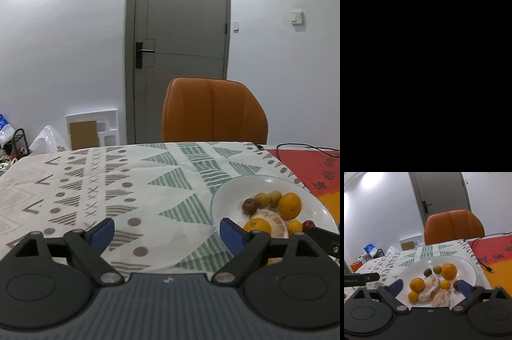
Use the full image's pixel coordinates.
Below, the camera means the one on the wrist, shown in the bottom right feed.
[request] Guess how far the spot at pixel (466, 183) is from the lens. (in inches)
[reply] Around 47.4 in.
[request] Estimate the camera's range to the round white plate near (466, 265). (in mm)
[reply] About 240 mm from the camera.
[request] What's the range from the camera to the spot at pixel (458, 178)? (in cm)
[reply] It's about 122.6 cm away.
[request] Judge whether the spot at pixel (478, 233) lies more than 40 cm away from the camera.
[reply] yes
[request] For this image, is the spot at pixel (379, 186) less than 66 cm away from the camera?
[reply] no
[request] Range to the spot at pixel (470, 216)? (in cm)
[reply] Roughly 68.3 cm.
